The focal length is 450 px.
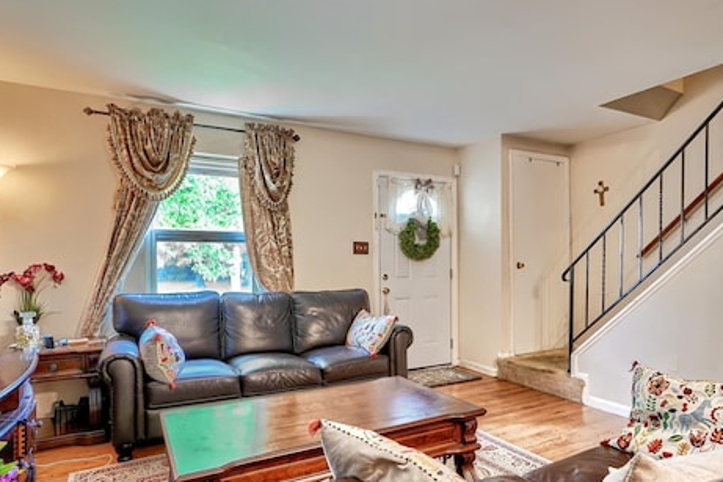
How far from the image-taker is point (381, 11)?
7.58ft

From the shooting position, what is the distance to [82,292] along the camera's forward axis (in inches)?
137

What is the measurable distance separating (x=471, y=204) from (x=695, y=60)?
2389 mm

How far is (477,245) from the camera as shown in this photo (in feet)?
15.5

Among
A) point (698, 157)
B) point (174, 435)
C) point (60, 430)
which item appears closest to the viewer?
point (174, 435)

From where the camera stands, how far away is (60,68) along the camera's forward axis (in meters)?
3.08

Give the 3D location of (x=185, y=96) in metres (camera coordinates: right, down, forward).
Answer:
(-1.29, -1.06, 3.53)

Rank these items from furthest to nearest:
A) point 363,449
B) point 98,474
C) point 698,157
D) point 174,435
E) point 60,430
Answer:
point 698,157 → point 60,430 → point 98,474 → point 174,435 → point 363,449

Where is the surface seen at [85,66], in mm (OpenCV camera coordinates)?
(-1718, -1084, 3040)

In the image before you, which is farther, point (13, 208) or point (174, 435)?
point (13, 208)

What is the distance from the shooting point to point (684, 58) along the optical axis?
2751mm

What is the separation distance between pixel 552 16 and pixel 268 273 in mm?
2847

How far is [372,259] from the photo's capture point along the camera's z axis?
457 cm

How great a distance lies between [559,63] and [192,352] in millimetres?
3164

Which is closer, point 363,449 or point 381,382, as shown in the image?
point 363,449

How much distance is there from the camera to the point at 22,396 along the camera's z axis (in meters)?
2.27

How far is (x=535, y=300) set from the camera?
463 cm

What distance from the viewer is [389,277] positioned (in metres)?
4.64

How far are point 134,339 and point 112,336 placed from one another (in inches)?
15.8

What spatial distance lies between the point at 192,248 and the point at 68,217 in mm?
876

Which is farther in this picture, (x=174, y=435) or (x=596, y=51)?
(x=596, y=51)

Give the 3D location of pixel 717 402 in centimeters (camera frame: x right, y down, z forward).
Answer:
(113, 51, 134)

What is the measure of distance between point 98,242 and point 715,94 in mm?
5019
